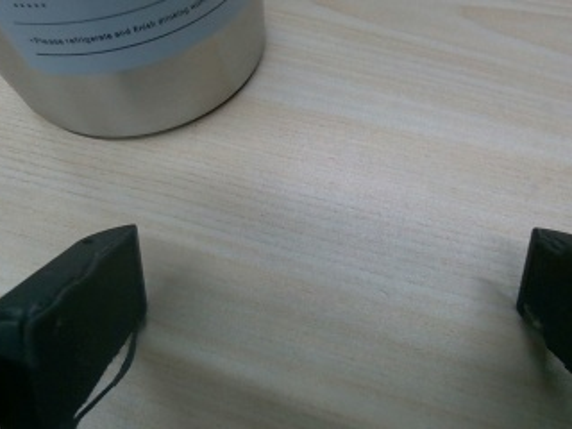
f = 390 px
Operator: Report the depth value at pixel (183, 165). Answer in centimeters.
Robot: 12 centimeters
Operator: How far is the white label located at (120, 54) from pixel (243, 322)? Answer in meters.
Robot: 0.07 meters
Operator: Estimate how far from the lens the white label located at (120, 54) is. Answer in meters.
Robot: 0.09 meters
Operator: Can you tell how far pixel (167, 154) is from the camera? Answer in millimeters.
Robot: 120 millimeters
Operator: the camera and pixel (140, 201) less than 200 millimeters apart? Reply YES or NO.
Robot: YES
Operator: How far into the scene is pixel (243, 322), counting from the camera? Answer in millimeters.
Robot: 96 millimeters
